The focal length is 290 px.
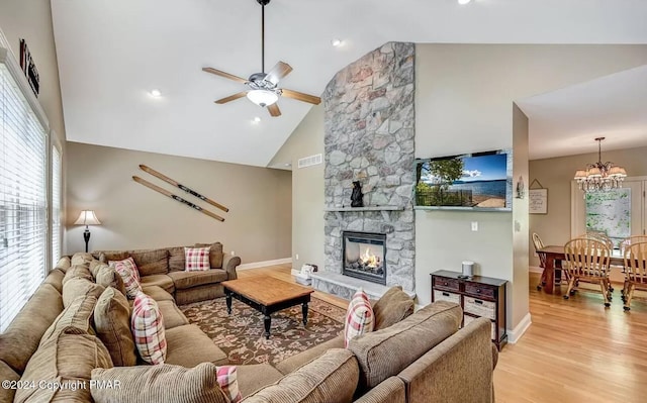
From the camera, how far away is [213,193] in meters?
6.48

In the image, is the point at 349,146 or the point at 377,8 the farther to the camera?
the point at 349,146

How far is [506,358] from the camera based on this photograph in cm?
280

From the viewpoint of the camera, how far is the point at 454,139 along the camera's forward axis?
11.9ft

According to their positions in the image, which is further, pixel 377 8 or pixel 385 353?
pixel 377 8

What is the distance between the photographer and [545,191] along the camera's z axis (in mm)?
6262

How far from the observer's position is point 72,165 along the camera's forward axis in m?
4.88

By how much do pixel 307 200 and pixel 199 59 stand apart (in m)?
3.09

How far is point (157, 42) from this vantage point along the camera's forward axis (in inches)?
138

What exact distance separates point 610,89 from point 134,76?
551 cm

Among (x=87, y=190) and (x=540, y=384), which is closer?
(x=540, y=384)

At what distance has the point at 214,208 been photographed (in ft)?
21.3

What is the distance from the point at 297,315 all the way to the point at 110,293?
8.16 feet

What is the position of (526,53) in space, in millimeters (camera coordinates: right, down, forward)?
(2163, -1586, 3059)

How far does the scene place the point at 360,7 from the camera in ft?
10.4

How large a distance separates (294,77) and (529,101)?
339cm

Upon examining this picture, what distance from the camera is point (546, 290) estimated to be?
479cm

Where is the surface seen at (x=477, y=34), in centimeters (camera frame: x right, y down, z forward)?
(157, -170, 292)

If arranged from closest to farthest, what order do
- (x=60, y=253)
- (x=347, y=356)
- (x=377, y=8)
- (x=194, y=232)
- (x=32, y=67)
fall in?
(x=347, y=356) < (x=32, y=67) < (x=377, y=8) < (x=60, y=253) < (x=194, y=232)

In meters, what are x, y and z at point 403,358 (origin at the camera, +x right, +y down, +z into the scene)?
(0.36, 0.70, 1.27)

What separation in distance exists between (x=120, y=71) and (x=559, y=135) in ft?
20.8

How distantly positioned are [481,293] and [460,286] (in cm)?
22

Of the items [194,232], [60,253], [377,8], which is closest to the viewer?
[377,8]
